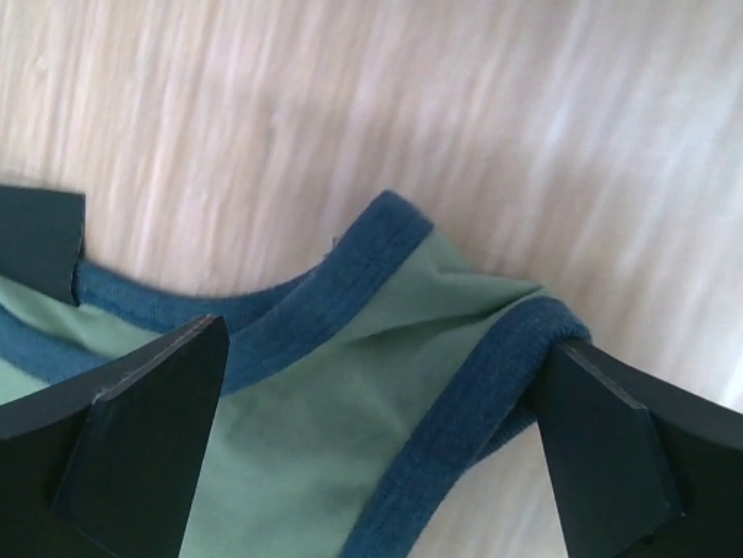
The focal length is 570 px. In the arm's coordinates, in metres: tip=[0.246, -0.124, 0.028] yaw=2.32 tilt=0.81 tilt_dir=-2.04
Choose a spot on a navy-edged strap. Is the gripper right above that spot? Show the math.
Navy-edged strap: pixel (465, 416)
Going straight down, the gripper lands at: (387, 326)
Error right in the picture ≈ 0.024 m
Error up in the picture ≈ -0.021 m
Picture right, in the arm's axes = (cos(yaw), sin(yaw)) = (cos(2.32), sin(2.32)) = (-0.681, 0.732)
Picture up, in the arm's axes = (-sin(yaw), cos(yaw)) = (-0.732, -0.681)
Move = error right × picture right + error up × picture up = 0.024 × (-0.681, 0.732) + (-0.021) × (-0.732, -0.681) = (-0.001, 0.032) m
Goal = tip + move = (0.246, -0.124) + (-0.001, 0.032) = (0.245, -0.092) m
Distance to move = √((-0.001)² + 0.032²) = 0.032 m
Lined up (within 0.02 m)? 0.032 ≥ 0.02, so no
